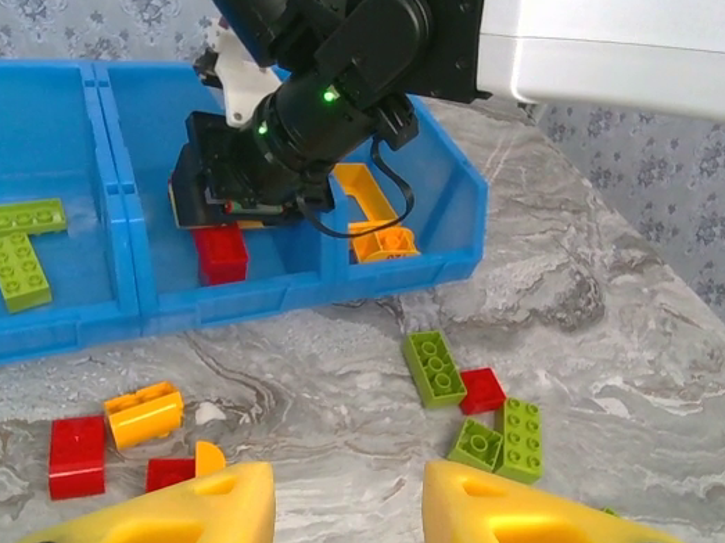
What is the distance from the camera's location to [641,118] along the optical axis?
2.559 ft

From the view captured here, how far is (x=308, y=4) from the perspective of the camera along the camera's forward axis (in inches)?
10.64

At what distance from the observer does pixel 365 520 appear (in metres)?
0.376

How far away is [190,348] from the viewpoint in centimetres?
43.0

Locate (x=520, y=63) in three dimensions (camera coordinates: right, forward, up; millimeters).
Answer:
(64, 226, 85)

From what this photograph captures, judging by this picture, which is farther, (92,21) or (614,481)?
(92,21)

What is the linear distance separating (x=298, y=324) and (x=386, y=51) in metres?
0.282

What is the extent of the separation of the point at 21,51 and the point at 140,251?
37.5 centimetres

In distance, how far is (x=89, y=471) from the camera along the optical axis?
1.079ft

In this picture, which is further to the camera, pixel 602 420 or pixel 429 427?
pixel 602 420

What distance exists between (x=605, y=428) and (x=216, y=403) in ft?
1.109

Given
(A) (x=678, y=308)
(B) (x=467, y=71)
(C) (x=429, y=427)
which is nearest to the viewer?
(B) (x=467, y=71)

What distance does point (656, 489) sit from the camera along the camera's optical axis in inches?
17.98

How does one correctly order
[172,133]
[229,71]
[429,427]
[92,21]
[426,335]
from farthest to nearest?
1. [92,21]
2. [172,133]
3. [426,335]
4. [429,427]
5. [229,71]

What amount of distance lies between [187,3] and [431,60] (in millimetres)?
478

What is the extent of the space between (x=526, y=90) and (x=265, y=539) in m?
0.208

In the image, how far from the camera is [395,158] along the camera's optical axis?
23.70 inches

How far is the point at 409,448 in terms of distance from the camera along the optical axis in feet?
1.387

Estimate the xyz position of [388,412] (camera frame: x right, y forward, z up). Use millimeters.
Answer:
(21, 439, -114)

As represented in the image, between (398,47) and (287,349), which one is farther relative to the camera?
(287,349)

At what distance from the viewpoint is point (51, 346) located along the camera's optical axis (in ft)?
1.198

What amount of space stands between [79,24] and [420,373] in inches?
20.21

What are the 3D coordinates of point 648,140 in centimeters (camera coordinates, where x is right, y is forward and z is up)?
(39.8, 77.6, 18.3)
